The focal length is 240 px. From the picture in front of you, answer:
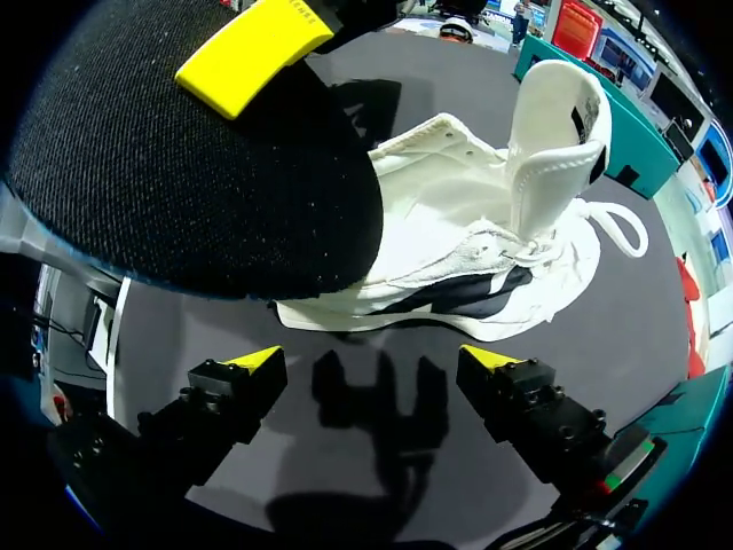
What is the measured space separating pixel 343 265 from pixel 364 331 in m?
0.113

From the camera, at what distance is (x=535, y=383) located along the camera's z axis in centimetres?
6.1

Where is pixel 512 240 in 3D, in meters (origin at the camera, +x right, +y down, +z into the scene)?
(0.059, -0.010, 0.087)

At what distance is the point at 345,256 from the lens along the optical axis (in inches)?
3.09

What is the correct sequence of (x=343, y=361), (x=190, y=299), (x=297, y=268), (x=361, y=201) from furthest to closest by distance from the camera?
(x=190, y=299) > (x=343, y=361) > (x=361, y=201) > (x=297, y=268)

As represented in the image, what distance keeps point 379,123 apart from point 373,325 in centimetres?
25.6

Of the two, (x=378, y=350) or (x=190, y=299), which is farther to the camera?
(x=190, y=299)

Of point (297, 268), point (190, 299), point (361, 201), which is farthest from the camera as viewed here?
point (190, 299)

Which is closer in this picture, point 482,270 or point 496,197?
point 482,270

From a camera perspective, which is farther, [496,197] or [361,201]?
[496,197]

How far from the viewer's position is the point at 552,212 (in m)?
0.071

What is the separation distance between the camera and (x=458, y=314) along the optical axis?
147mm

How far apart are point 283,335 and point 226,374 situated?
0.117 meters

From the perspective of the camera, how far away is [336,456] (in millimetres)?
139

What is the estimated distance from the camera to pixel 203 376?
0.060 metres

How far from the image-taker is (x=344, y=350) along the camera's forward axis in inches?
6.84

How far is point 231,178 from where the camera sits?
1.80 inches

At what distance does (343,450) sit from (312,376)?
0.211 feet

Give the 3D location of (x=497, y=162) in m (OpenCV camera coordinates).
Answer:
(0.070, -0.056, 0.110)

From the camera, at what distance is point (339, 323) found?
0.547 ft

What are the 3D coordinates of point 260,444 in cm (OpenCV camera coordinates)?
(-8.8, 14.5, 14.1)

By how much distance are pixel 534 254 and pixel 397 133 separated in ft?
0.788

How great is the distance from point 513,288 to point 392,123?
257 millimetres
